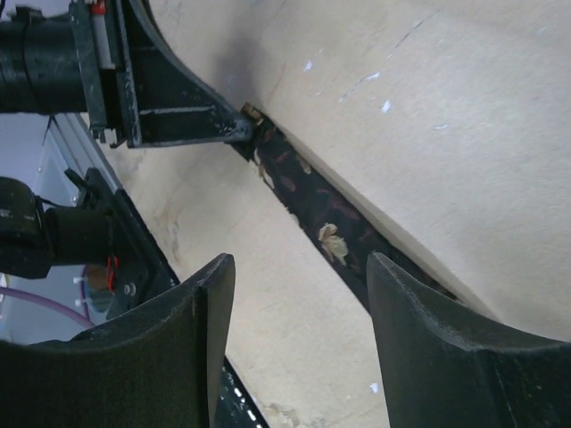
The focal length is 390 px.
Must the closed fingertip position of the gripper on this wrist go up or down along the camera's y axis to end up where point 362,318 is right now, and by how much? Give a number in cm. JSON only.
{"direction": "down", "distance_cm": 4.6}

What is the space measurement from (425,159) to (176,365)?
6.71 inches

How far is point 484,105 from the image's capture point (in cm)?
18.6

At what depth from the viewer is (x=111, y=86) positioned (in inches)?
9.81

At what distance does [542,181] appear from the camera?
16.8cm

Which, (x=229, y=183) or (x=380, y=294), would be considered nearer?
(x=380, y=294)

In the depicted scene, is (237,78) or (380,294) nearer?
(380,294)

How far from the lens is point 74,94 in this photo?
24.9 cm

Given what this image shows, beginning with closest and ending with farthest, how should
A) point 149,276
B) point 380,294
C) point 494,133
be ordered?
point 380,294 < point 494,133 < point 149,276

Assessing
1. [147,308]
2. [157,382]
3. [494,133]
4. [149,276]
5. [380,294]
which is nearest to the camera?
[157,382]

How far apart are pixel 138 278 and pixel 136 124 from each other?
7.82 inches

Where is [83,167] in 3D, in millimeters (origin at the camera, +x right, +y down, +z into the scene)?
(-272, -63, 536)

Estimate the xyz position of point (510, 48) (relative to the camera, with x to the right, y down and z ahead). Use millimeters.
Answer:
(107, -79, 179)

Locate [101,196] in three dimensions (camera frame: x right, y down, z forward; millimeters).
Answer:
(-219, -21, 471)

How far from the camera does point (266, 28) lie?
0.296m

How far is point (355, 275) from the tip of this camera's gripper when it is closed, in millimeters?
83

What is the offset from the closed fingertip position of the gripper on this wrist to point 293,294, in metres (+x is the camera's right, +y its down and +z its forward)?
(0.000, 0.039, 0.121)

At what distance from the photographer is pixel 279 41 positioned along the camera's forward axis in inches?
11.25

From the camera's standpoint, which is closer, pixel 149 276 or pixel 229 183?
pixel 229 183

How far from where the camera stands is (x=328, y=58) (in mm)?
254

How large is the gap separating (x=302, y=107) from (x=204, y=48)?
13.9 centimetres

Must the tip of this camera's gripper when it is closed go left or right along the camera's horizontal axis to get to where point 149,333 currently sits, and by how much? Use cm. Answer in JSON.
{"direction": "left", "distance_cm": 3.1}

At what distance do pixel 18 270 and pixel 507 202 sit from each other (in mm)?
405

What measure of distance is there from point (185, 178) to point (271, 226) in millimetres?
124

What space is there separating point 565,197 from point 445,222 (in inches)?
2.13

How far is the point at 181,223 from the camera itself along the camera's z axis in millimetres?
371

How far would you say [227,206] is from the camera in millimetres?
324
